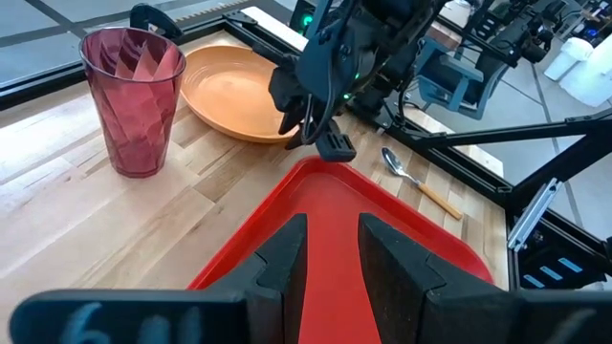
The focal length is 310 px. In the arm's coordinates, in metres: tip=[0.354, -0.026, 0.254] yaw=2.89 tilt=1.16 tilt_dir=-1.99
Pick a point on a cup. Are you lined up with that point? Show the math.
Cup: at (135, 62)
Where the gripper would land if it went straight down: below the image
Gap right in the image ≈ -0.164 m
Gap up in the image ≈ 0.258 m
Image right, in the arm's axes = (cos(yaw), sin(yaw)) = (cos(2.89), sin(2.89)) = (-0.969, 0.249)
Image up, in the arm's axes = (-sin(yaw), cos(yaw)) = (-0.249, -0.969)
Move = gap right · image right + gap up · image up = -0.164 · (-0.969, 0.249) + 0.258 · (-0.249, -0.969) = (0.095, -0.291) m
New position = tip + move = (0.354, -0.026) + (0.095, -0.291) = (0.449, -0.317) m
Distance to move = √(0.095² + (-0.291)²) = 0.306 m
Lined up (within 0.02 m)? 0.306 ≥ 0.02, so no
